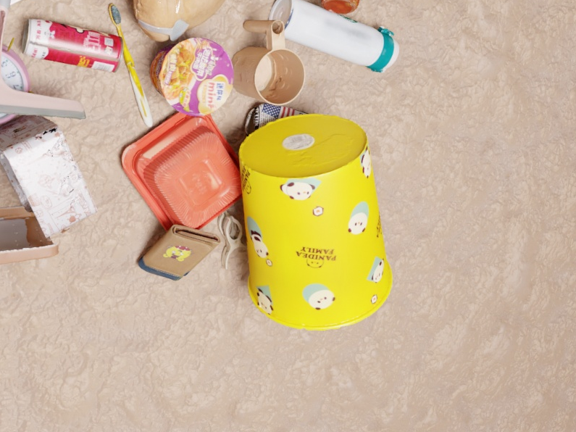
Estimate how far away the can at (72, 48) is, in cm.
93.1
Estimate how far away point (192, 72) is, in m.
0.93
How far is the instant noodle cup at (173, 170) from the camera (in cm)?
102.9
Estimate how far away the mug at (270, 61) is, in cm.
101.4
